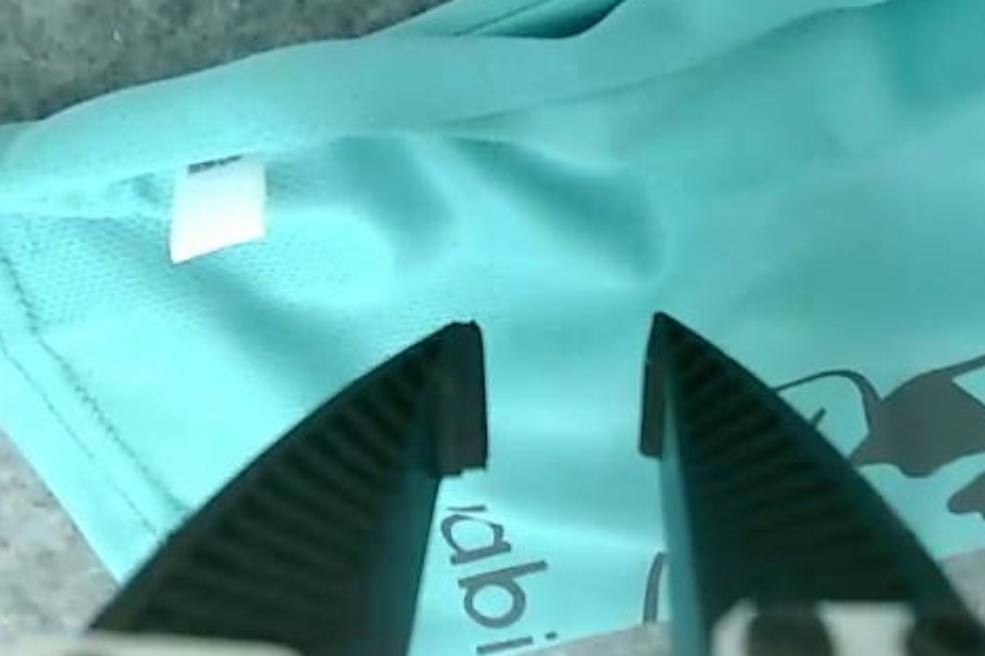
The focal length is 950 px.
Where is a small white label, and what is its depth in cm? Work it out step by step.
Position in the image: (218, 207)
Opposite edges: (171, 209), (264, 209)
Size in the image = 264 − 171 = 93 px
True size ≈ 1.2 cm
Depth = focal length × true size ÷ size in the image = 950 × 1.2 ÷ 93 = 12.3 cm
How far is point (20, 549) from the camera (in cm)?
19.6
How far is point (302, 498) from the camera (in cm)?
9.6
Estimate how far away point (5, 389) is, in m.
0.158
